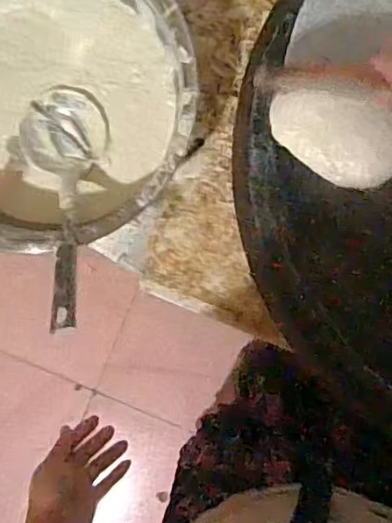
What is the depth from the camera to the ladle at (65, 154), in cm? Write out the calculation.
Edges: (92, 94), (49, 327)
Actual span across the view ≈ 29.2 cm
Apparent span = √((92 − 49)² + (327 − 94)²) = 237 px
Focal length ≈ 590 px
Depth = focal length × actual span / apparent span = 590 × 29.2 / 237 = 72.7 cm
